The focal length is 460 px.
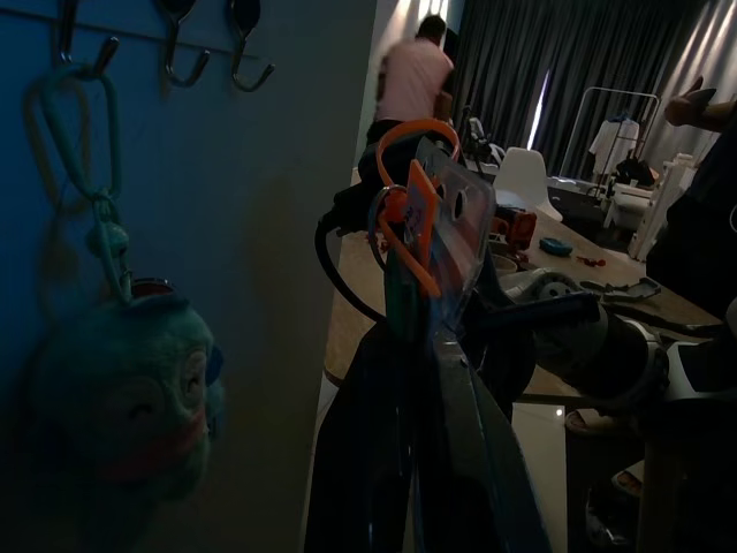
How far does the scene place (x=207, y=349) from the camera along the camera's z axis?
0.630 ft

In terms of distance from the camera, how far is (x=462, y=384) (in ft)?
0.254

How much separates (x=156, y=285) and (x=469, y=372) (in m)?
0.146

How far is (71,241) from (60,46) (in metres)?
0.064

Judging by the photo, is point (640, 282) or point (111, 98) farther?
point (640, 282)

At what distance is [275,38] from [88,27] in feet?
0.377

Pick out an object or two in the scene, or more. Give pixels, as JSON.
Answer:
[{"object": "person", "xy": [418, 76]}, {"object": "tag", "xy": [451, 218]}]

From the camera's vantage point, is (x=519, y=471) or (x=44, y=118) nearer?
(x=519, y=471)

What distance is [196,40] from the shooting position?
19.0 cm

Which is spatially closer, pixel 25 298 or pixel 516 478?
pixel 516 478

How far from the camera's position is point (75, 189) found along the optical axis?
6.23 inches

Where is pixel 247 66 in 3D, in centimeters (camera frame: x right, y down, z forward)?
(-6.1, -10.6, 22.7)

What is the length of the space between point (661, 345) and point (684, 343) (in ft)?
0.050

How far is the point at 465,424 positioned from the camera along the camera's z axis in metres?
0.070

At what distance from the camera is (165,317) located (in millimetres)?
173

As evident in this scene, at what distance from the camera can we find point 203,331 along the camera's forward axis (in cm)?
18.8

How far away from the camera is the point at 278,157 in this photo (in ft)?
0.919

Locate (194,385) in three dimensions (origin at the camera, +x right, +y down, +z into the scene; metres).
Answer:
(-0.070, 0.043, 0.182)
